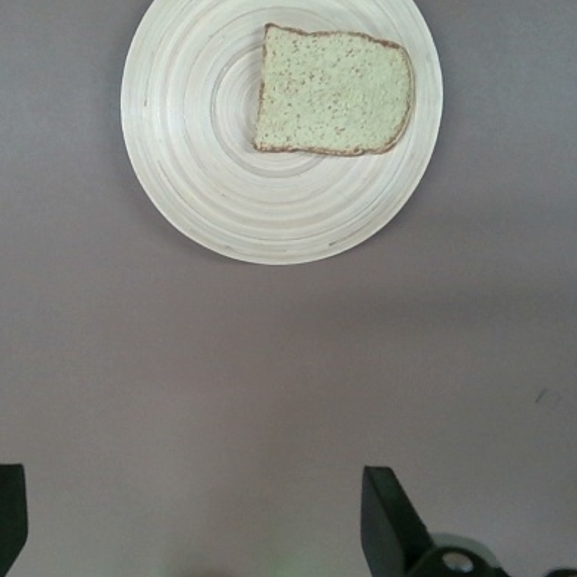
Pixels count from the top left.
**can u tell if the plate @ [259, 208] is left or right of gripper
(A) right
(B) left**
(A)

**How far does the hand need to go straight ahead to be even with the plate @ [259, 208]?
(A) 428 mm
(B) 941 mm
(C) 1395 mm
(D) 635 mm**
(A)

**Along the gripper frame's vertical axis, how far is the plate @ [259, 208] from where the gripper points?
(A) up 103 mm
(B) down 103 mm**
(A)

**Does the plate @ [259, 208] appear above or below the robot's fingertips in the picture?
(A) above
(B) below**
(A)

